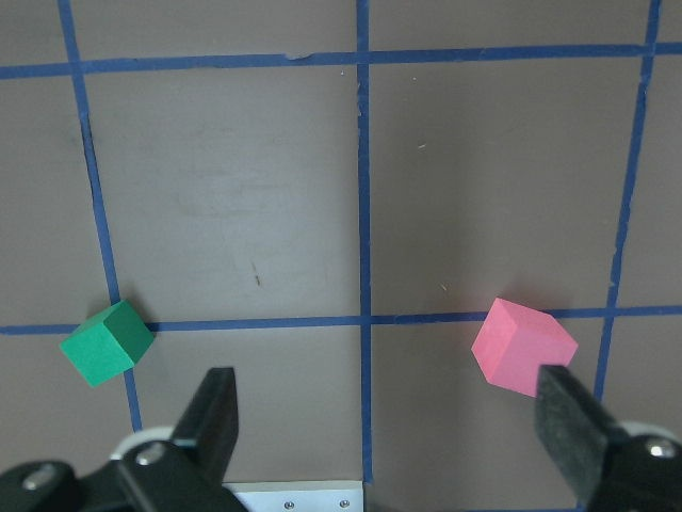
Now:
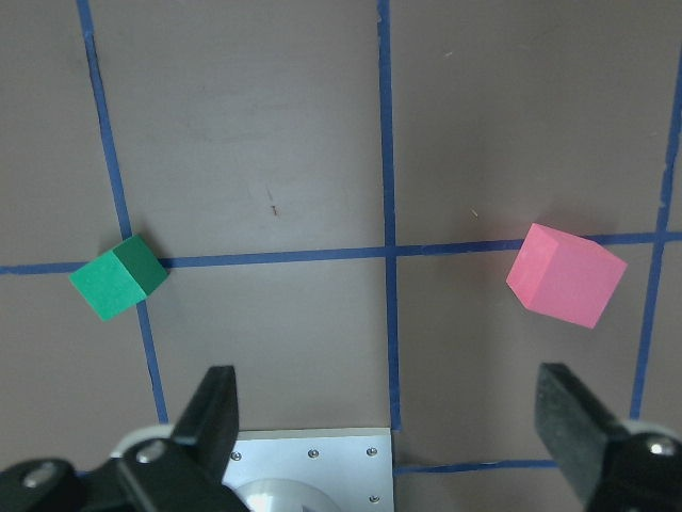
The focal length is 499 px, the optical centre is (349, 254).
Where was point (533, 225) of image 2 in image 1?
[496, 299]
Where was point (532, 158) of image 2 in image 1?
[496, 240]
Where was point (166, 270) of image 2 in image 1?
[153, 333]
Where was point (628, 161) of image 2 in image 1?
[582, 245]
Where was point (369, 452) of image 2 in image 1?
[342, 504]
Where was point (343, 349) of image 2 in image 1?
[319, 408]
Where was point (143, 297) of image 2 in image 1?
[131, 365]
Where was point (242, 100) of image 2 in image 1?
[230, 181]
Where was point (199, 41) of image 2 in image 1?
[191, 126]
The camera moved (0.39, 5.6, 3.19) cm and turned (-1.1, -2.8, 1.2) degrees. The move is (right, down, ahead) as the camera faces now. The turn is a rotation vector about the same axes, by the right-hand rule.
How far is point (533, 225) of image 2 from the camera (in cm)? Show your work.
Match in image 1: (496, 299)
Lens distortion: small
Without the rotation = (496, 299) rotated by (1.1, 2.8, -1.2) degrees = (523, 287)
Disparity in y = 287 − 225 = 62 px
Pixels from centre = 287 − 254 = 33 px
Depth = (focal length × move down − pixels from centre × move ahead) ÷ disparity = (499 × 5.6 − 33 × 3.19) ÷ 62 = (2794.4 − 105.27) ÷ 62 = 2689.13 ÷ 62 = 43.4 cm
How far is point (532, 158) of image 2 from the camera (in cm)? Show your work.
Match in image 1: (496, 240)
Lens distortion: small
Without the rotation = (496, 240) rotated by (1.1, 2.8, -1.2) degrees = (523, 227)
Disparity in y = 227 − 158 = 69 px
Pixels from centre = 227 − 254 = -27 px
Depth = (focal length × move down − pixels from centre × move ahead) ÷ disparity = (499 × 5.6 − (-27) × 3.19) ÷ 69 = (2794.4 − (-86.13)) ÷ 69 = 2880.53 ÷ 69 = 41.7 cm
